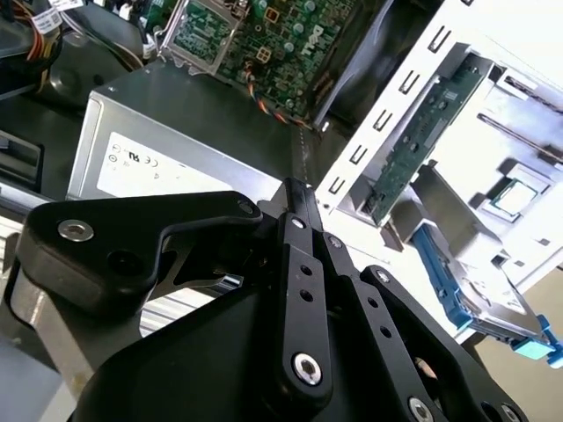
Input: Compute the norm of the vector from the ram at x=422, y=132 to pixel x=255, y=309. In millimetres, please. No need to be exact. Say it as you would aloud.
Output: Two hundred seventy-six millimetres.
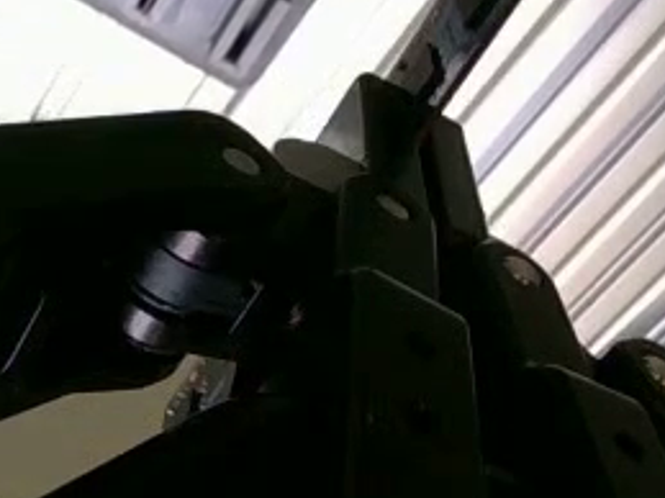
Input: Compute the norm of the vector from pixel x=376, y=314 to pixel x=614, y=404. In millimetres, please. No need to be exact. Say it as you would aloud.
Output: Twenty-five millimetres.
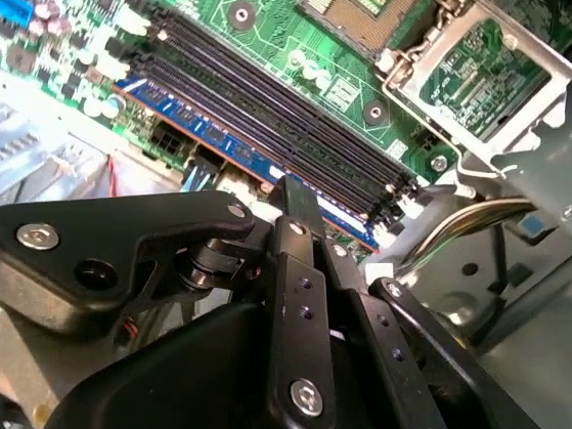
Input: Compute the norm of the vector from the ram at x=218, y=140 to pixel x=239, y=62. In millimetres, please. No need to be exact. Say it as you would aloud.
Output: Thirty-six millimetres.
